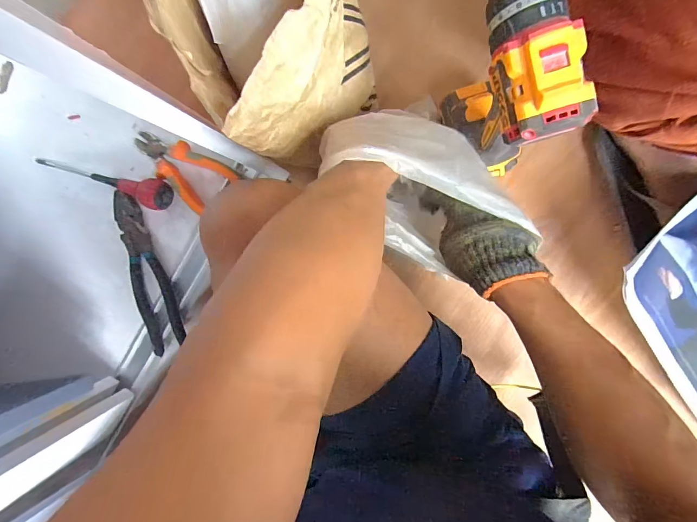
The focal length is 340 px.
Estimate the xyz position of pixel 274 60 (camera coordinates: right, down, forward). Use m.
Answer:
(-0.057, -0.155, 0.265)

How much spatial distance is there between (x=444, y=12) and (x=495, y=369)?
522 mm

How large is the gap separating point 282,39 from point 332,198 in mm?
132

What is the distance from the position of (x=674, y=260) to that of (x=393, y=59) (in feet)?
1.430

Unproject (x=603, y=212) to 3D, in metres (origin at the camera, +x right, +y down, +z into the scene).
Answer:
(0.343, -0.065, 0.462)

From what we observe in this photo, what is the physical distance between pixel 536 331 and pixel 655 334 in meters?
0.229

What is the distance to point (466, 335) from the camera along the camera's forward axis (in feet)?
1.670

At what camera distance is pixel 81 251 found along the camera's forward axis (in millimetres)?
548

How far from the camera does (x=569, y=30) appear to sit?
23.4cm

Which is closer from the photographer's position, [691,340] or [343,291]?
[343,291]

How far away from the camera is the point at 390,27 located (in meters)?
0.505

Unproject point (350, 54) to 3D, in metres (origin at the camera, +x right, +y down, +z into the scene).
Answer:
(0.002, -0.249, 0.414)

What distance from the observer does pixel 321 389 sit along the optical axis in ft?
0.598

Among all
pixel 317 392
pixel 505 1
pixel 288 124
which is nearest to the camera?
pixel 317 392

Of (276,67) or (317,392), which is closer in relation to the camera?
(317,392)

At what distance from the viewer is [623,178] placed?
44.7cm

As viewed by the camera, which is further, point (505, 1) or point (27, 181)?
point (27, 181)

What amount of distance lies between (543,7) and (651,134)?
140mm

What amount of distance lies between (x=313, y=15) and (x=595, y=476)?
0.424m

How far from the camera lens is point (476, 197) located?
327 millimetres

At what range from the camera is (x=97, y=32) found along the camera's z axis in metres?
0.660

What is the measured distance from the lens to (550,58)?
23.8 cm

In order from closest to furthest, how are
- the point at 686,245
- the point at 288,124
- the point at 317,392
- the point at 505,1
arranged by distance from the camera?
the point at 317,392, the point at 505,1, the point at 288,124, the point at 686,245
